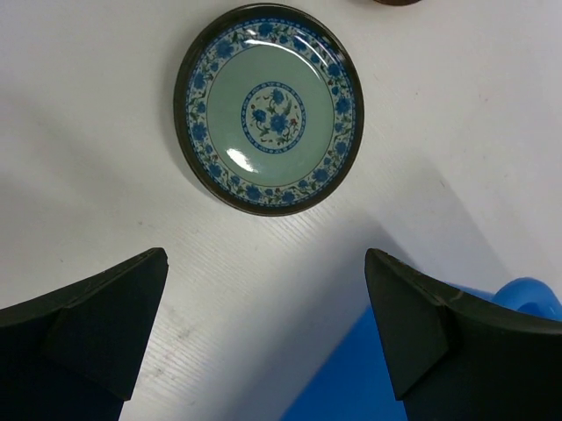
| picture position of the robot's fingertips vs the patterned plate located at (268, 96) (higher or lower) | Lower |
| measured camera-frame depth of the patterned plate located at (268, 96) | 259 mm |
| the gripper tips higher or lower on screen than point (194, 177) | Lower |
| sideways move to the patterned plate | Left: 5 mm |
